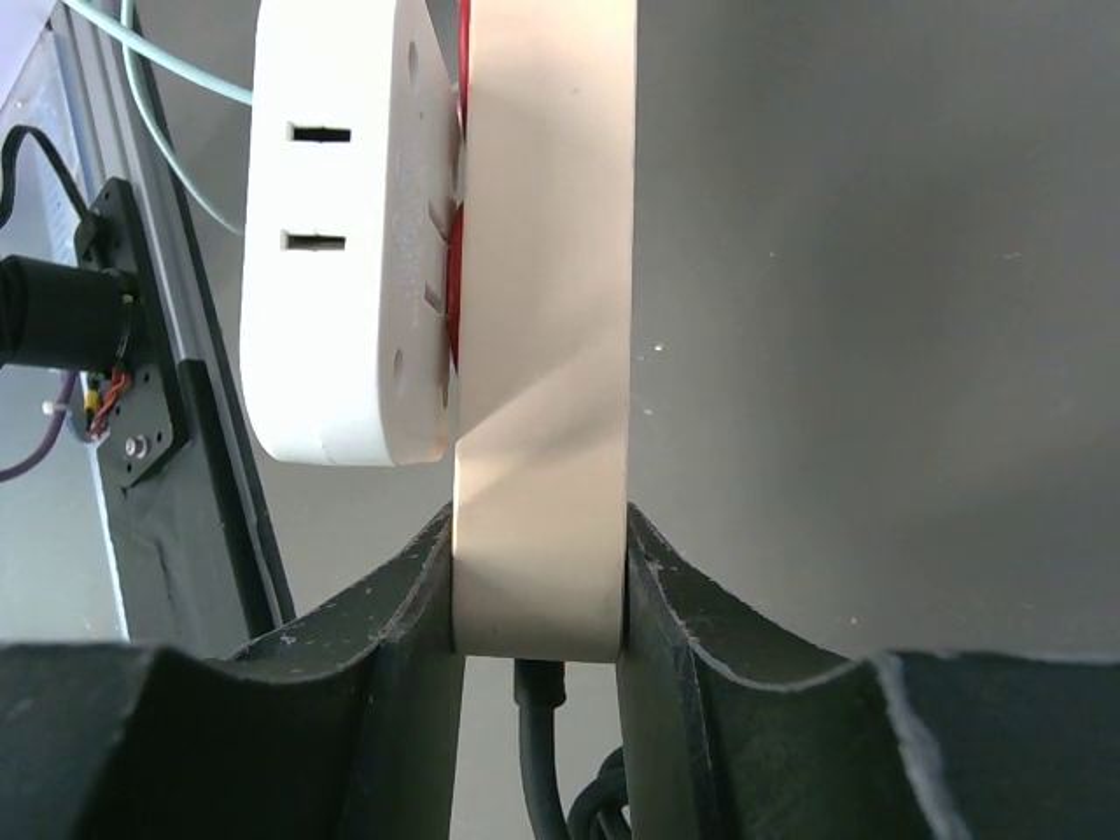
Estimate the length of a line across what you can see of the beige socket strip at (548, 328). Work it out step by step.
True size ≈ 2.8 cm
Edges: (460, 326), (628, 331)
Size in pixels = √((628 − 460)² + (331 − 326)²) = 168 px
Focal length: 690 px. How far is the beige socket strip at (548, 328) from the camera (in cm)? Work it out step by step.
Depth = focal length × true size ÷ size in pixels = 690 × 2.8 ÷ 168 = 11.5 cm
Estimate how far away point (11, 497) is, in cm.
54.4
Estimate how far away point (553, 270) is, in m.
0.113
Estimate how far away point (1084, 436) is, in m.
0.160
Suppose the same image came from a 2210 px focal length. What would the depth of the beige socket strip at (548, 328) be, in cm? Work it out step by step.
Depth = focal length × true size ÷ size in pixels = 2210 × 2.8 ÷ 168 = 36.8 cm
